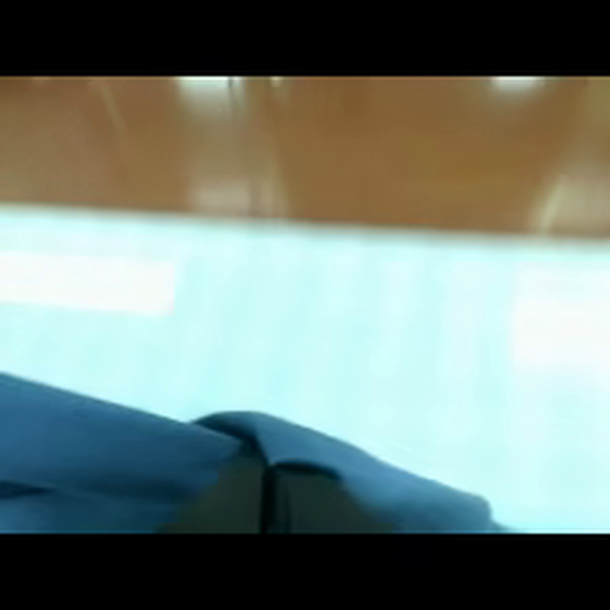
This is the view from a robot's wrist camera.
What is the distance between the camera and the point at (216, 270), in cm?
roughly 80.4 centimeters
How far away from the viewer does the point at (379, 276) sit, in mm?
roughly 763 millimeters
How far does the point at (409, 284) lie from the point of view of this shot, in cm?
roughly 74.8 centimeters
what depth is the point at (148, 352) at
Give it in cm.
roughly 74.9 centimeters
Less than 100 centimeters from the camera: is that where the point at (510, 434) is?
yep
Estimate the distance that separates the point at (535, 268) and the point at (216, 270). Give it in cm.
roughly 38.5 centimeters
